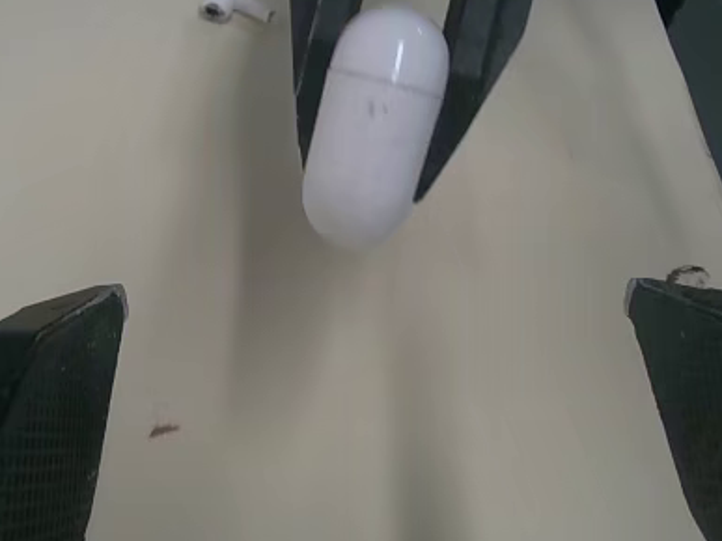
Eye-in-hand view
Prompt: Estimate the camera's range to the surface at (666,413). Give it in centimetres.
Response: 9.4 cm

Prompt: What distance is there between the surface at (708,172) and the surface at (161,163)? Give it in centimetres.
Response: 19.4 cm

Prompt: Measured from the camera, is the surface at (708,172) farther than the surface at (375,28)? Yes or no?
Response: yes

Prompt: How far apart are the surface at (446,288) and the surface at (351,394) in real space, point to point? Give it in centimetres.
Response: 4.6 cm

